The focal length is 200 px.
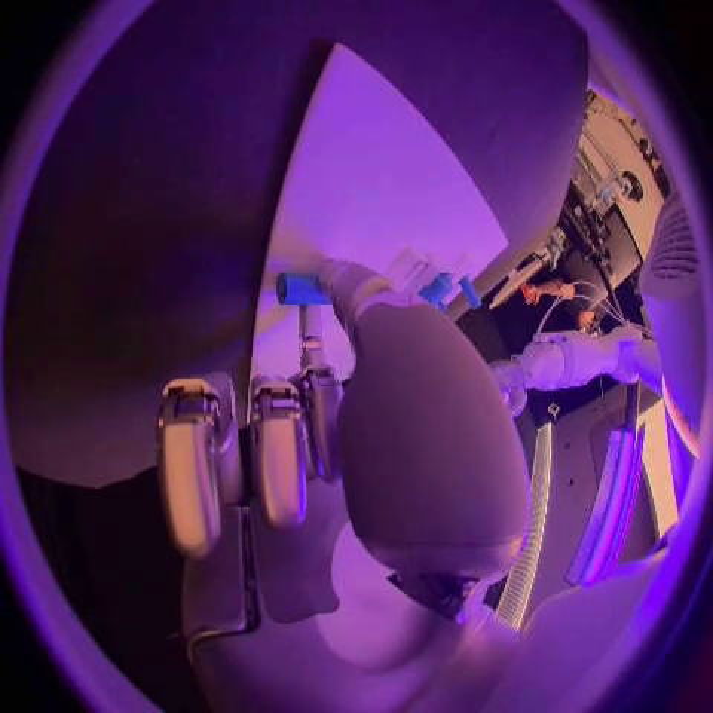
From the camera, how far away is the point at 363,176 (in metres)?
0.081

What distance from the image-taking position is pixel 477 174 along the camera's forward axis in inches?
4.37

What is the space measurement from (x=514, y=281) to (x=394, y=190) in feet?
5.422

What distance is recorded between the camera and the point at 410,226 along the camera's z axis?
13.1 cm

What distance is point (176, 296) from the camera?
7.6 centimetres

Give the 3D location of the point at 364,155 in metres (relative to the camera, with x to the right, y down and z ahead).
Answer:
(0.005, -0.070, 0.072)

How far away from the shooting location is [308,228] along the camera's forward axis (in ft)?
0.300

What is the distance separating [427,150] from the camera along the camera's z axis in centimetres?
8.1

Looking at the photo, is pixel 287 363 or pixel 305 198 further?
pixel 287 363

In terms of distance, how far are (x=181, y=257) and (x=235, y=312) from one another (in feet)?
0.164

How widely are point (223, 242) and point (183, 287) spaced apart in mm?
29

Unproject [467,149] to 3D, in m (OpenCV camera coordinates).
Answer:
(0.073, -0.104, 0.089)

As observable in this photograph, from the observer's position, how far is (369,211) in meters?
0.103

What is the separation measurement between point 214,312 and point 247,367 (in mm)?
83

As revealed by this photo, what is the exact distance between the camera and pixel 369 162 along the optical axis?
7.6 centimetres

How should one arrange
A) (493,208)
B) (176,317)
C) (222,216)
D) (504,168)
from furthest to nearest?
1. (493,208)
2. (504,168)
3. (176,317)
4. (222,216)

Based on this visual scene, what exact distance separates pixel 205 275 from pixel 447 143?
0.463ft

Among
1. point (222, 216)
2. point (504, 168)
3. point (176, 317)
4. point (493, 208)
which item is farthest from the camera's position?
point (493, 208)

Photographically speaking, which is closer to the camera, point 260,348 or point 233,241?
point 233,241

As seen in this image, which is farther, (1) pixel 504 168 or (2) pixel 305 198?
(1) pixel 504 168

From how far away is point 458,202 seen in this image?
0.130 meters

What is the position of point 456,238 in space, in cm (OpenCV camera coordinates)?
(10.8, -9.6, 17.8)

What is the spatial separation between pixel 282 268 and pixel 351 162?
0.057 m
